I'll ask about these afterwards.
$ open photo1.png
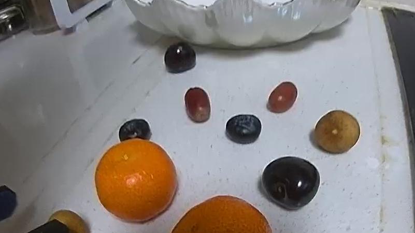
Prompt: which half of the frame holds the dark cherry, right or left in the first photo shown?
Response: Right.

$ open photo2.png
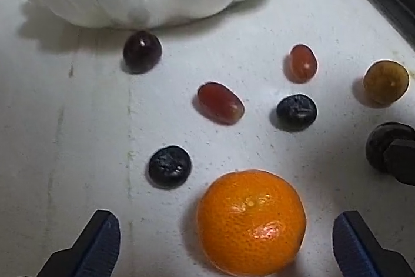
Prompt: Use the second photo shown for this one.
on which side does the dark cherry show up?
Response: Left.

